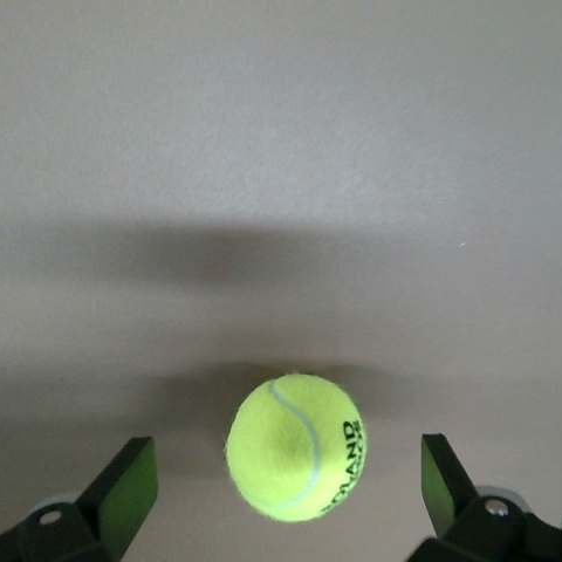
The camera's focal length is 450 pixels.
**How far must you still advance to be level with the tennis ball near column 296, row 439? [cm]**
Something like 3.8 cm.

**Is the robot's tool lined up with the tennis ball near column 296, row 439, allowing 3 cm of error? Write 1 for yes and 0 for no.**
1

